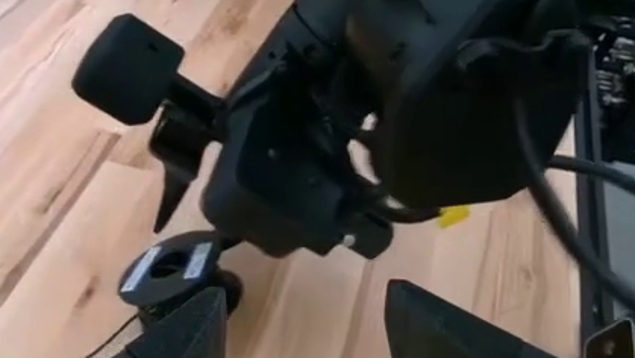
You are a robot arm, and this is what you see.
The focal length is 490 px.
Is point x=137, y=228 farther from the camera than point x=502, y=97, or is it the other way around?
=> Point x=137, y=228
How far is point x=378, y=313 from me, looking through this camera?
=> 334 mm
Is point x=534, y=125 more remote from the camera than point x=550, y=237?
=> No
Checking: how far is point x=143, y=70 from my camera right now?
=> 232 mm
Is point x=450, y=40 less than 70 mm from the camera?
=> No
Work out how far point x=502, y=97 is from point x=143, y=70.
=> 161 mm
